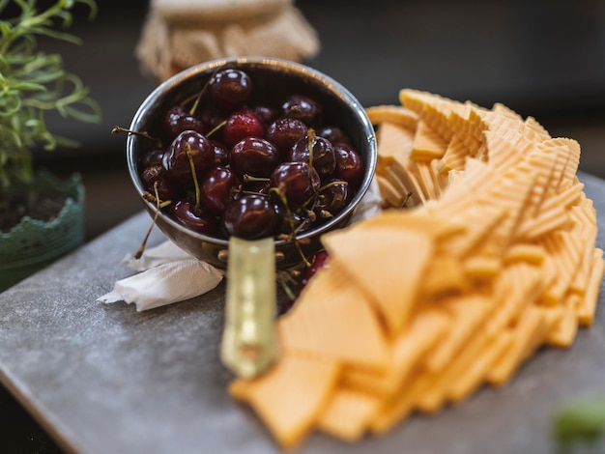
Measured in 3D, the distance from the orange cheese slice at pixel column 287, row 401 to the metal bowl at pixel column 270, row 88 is 192 millimetres.
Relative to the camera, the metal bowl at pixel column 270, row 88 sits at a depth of 515 millimetres.
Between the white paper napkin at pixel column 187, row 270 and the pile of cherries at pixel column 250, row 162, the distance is 61 millimetres.
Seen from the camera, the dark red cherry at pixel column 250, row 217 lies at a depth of 433 millimetres.
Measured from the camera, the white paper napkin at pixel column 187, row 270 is 476 millimetres away.
